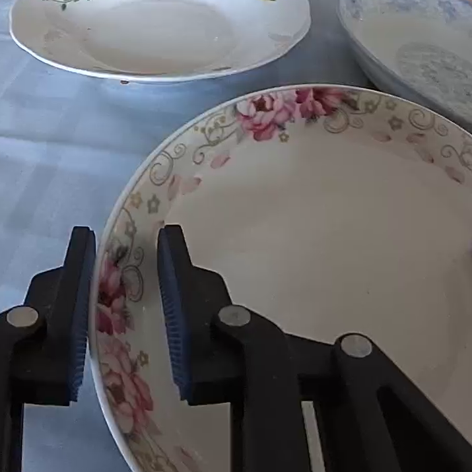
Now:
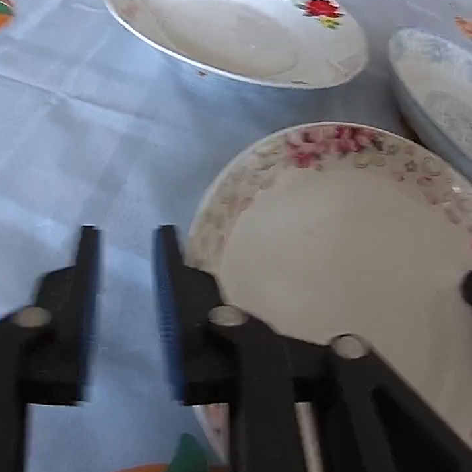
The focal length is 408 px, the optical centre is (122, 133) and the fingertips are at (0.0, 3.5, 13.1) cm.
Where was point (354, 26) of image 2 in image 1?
out of view
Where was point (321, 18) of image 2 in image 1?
out of view
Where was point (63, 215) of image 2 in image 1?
out of view
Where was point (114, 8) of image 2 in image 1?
[17, 33]
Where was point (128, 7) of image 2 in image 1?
[42, 28]
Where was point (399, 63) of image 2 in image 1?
[355, 21]
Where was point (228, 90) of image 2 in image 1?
[156, 93]
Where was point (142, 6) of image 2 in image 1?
[60, 23]
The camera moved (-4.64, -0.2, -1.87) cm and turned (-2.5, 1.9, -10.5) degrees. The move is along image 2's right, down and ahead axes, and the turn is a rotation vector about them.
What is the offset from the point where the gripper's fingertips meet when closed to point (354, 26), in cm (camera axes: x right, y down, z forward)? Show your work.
Same point in image 1: out of view, so can't triangulate
Estimated depth ≈ 24.3 cm
Right of the camera ≈ 16.1 cm
Down from the camera ≈ -7.5 cm
From the fingertips = (right, down, depth) - fingertips = (16.1, -7.5, 24.3) - (0.0, 3.5, 13.1) = (16.1, -11.0, 11.2) cm
Between the fingers? no
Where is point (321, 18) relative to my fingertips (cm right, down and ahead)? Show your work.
Same point in image 1: out of view, so can't triangulate
Estimated depth ≈ 26.2 cm
Right of the camera ≈ 14.4 cm
Down from the camera ≈ -8.4 cm
From the fingertips = (right, down, depth) - fingertips = (14.4, -8.4, 26.2) - (0.0, 3.5, 13.1) = (14.4, -11.9, 13.1) cm
Between the fingers? no
